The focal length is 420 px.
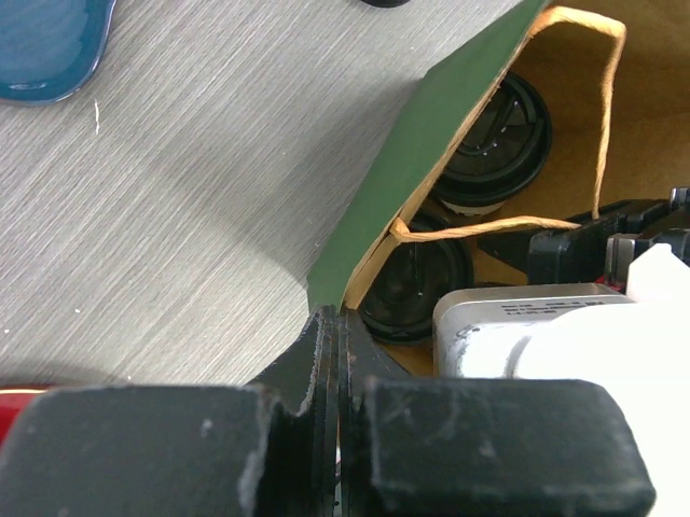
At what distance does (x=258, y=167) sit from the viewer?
0.360 meters

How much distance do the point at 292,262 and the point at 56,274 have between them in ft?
0.633

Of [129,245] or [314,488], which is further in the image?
[129,245]

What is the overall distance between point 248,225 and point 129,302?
12.0 cm

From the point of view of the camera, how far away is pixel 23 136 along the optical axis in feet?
1.043

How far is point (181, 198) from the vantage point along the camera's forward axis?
1.155ft

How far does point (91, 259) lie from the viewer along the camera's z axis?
1.135 ft

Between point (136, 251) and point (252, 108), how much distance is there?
0.154m

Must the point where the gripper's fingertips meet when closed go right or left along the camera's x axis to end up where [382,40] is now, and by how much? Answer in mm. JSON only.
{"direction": "right", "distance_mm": 34}

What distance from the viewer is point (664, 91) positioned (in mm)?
210

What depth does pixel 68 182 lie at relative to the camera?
33.1 centimetres

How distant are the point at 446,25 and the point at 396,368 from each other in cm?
37.1

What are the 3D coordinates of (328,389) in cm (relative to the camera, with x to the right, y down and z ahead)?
(-0.3, 2.4, 7.7)

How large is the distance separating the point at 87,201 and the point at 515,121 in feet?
1.059

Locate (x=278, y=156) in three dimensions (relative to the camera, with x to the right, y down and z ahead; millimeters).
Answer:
(-58, -89, 362)

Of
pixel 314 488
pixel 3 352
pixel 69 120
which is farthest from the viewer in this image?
pixel 3 352

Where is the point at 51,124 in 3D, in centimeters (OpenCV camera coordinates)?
(-22.6, -10.4, 32.0)

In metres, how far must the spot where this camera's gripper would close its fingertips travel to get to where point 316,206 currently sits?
0.239

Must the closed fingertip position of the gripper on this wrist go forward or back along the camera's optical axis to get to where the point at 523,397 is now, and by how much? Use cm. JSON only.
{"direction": "back", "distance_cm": 11.6}

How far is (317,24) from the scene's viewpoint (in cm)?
34.7

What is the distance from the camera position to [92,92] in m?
0.322

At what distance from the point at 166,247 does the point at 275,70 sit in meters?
0.173

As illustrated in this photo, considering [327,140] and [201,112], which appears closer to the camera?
[201,112]

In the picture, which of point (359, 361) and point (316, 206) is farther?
point (316, 206)

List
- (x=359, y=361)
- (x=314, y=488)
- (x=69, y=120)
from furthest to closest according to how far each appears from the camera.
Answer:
(x=69, y=120), (x=359, y=361), (x=314, y=488)

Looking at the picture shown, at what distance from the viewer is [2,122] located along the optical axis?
1.027ft

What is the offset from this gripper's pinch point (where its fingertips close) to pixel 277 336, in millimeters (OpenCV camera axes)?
(-60, 53, 245)
